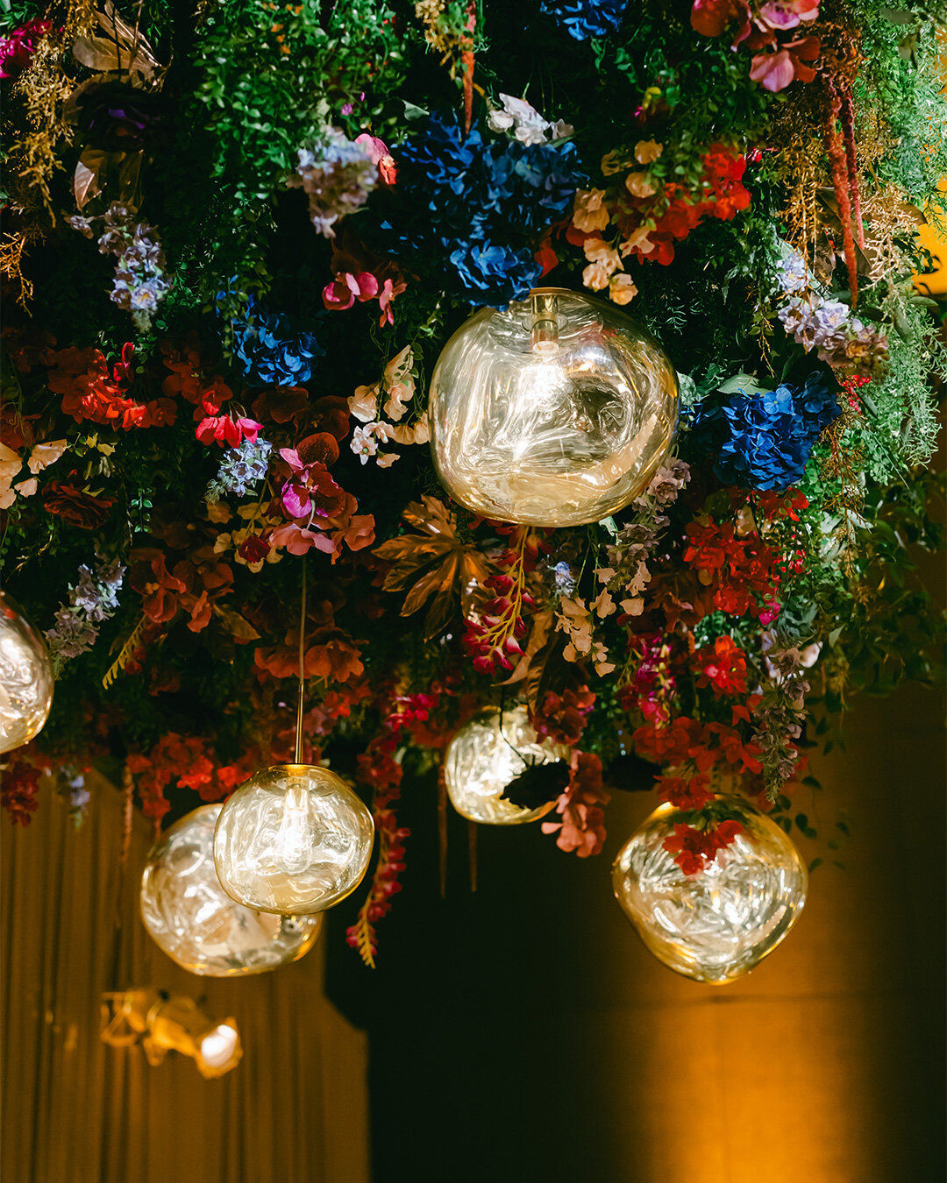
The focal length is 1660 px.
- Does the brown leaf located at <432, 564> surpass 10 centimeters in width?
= yep
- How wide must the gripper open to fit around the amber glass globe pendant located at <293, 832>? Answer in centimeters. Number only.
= 21.0
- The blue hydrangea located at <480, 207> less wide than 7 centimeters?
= nope
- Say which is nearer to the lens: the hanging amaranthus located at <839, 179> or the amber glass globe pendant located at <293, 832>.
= hanging amaranthus
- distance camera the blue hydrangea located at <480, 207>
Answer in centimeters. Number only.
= 173.9
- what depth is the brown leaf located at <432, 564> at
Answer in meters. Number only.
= 2.270
